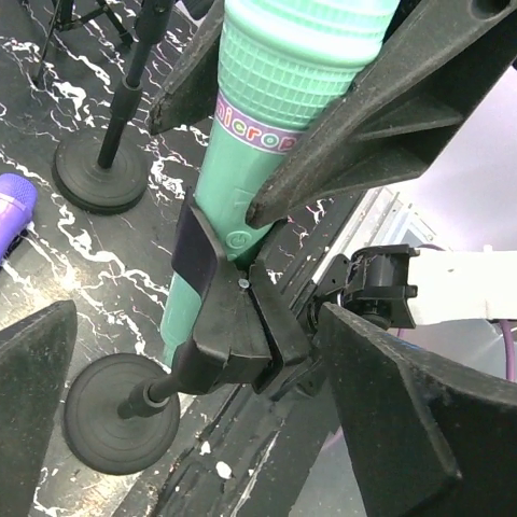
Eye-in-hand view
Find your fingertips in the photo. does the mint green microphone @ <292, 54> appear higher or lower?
Higher
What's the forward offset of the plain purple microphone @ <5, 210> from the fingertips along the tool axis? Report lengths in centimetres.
Roughly 20.5cm
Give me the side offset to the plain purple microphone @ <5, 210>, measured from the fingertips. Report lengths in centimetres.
18.1cm to the left
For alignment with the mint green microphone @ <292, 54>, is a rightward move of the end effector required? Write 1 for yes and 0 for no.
1
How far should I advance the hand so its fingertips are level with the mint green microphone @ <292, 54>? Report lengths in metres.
Roughly 0.024m
